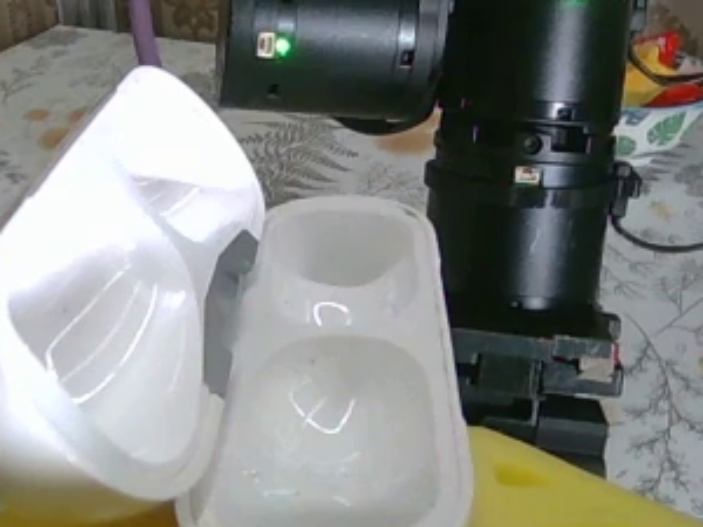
Prompt: Not the pixel distance, the real one: how far is the surface at 399,296 from the surface at 404,38?
Response: 18 centimeters.

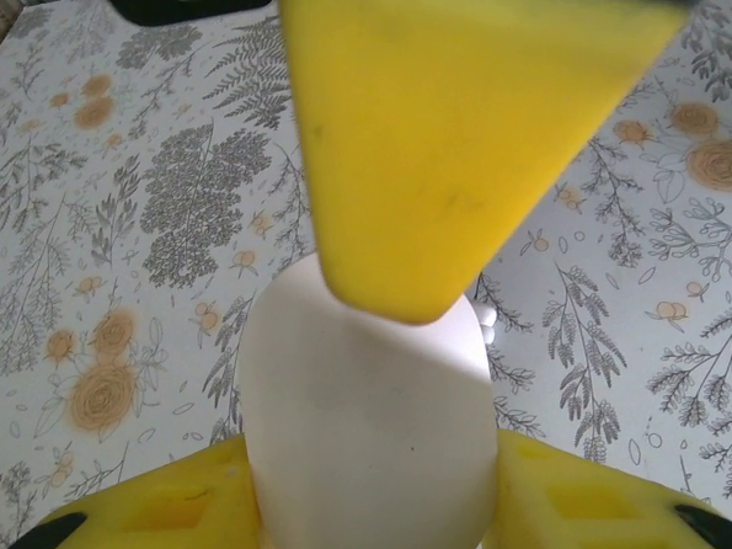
Prompt: Not the pixel distance, the real one: how far is the surface at 89,232 from the surface at 218,420?
Response: 20 centimeters.

